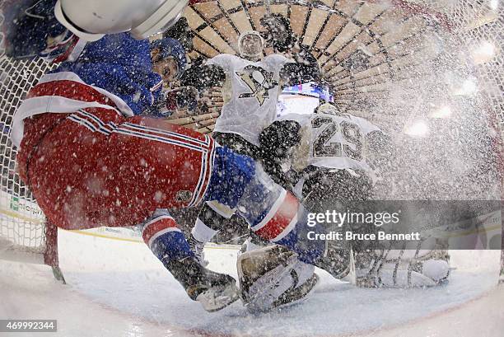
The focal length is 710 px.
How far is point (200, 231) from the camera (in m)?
4.36
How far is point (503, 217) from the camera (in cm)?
453.0
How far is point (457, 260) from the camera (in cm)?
444.8
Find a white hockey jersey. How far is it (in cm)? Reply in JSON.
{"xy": [331, 141], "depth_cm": 440.7}
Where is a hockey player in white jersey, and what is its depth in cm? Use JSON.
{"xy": [249, 101], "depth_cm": 445.3}
